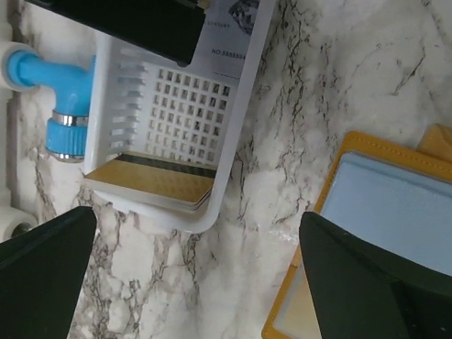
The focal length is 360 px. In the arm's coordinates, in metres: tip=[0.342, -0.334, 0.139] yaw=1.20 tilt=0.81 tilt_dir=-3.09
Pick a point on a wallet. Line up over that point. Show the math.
Wallet: pixel (429, 209)
Going straight down, the gripper lands at: (263, 179)
Offset right in the image ≈ 0.102 m
Offset up in the image ≈ -0.011 m
Image right, in the arm's axes = (cos(yaw), sin(yaw)) = (cos(1.20), sin(1.20)) = (0.362, 0.932)
Image up, in the arm's axes = (-sin(yaw), cos(yaw)) = (-0.932, 0.362)
Move = offset right × image right + offset up × image up = 0.102 × (0.362, 0.932) + (-0.011) × (-0.932, 0.362) = (0.047, 0.091) m
Target = tip + move = (0.342, -0.334) + (0.047, 0.091) = (0.389, -0.243) m
Distance to move = √(0.047² + 0.091²) = 0.102 m
Lined up to begin with (within 0.02 m)? 0.102 ≥ 0.02, so no
